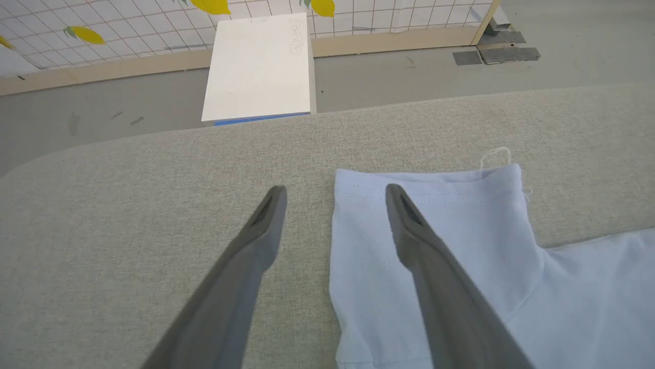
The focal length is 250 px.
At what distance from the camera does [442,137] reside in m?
0.199

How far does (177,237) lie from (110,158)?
0.380 feet

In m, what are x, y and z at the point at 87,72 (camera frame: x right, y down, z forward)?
(-0.705, -0.302, 0.705)

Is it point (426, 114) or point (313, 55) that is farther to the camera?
point (313, 55)

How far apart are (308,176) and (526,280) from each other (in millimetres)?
158

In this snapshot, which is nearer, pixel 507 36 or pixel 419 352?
pixel 419 352

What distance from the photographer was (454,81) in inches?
26.97

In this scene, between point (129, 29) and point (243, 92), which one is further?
point (129, 29)

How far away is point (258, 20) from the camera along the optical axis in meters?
0.584

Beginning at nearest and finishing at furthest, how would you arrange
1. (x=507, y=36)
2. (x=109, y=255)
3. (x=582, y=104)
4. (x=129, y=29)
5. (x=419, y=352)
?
(x=419, y=352) → (x=109, y=255) → (x=582, y=104) → (x=129, y=29) → (x=507, y=36)

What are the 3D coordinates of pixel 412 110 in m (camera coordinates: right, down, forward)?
(0.075, -0.056, 0.216)

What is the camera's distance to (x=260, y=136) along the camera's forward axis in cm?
21.8

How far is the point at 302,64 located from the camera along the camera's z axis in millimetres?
524

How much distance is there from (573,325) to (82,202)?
1.196ft

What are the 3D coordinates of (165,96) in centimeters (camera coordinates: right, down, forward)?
(-46.6, -22.7, 71.4)

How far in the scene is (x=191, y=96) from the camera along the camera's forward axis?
70.4 centimetres

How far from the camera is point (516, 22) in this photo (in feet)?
2.474

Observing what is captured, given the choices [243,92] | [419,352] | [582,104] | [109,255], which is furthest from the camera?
[243,92]

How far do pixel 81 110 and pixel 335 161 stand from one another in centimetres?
93.8

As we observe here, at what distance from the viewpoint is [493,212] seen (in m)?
0.168

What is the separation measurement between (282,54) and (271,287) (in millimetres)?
510

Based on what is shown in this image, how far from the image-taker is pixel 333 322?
0.149 meters

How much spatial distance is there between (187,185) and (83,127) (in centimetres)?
79.6
